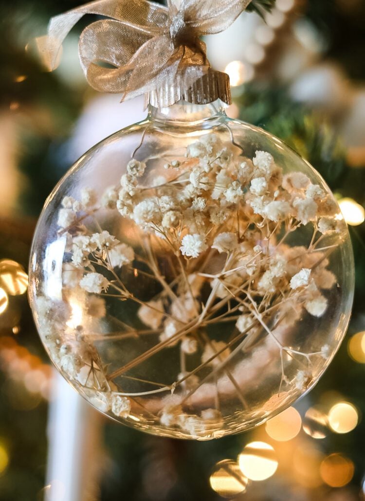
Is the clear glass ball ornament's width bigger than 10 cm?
no

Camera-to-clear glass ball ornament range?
19.4 cm

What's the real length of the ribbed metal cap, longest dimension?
2.1 cm

